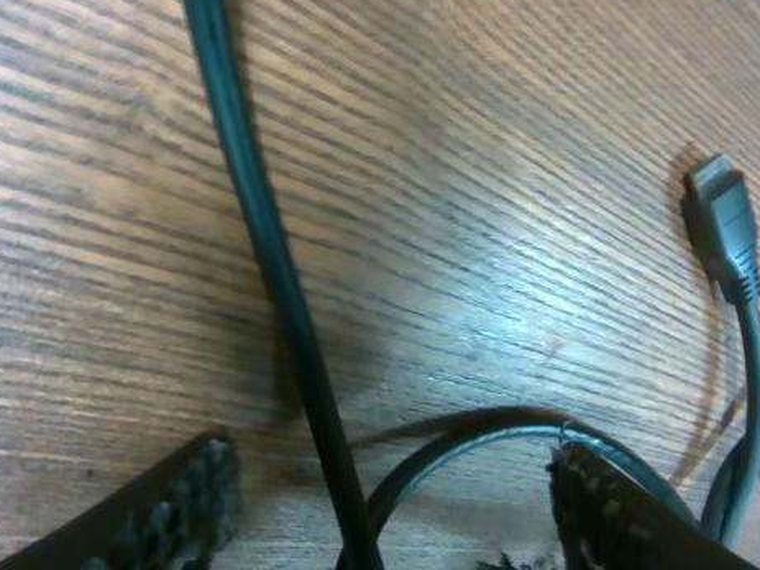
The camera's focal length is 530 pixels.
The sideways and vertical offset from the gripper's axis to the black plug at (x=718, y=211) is 8.4 cm to the right and 2.7 cm up.
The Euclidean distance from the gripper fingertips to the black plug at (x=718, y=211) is 10.7 cm.
